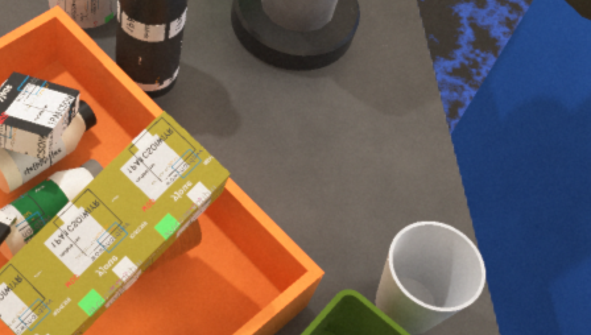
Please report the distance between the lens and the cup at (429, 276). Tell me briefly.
Estimated at 88.6 cm.

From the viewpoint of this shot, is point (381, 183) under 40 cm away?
no

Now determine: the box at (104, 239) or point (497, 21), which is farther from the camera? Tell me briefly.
The more distant is point (497, 21).

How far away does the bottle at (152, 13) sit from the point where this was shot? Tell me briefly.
I'd estimate 83.7 cm.

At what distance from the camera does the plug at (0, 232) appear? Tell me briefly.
I'd say 77.8 cm.

